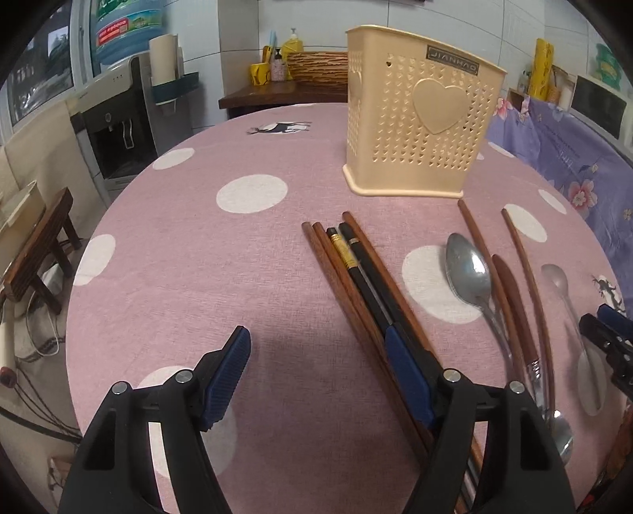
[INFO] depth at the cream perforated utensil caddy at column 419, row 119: 15.9 centimetres.
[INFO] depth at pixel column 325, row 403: 10.6 centimetres.
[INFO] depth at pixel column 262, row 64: 73.6 centimetres.
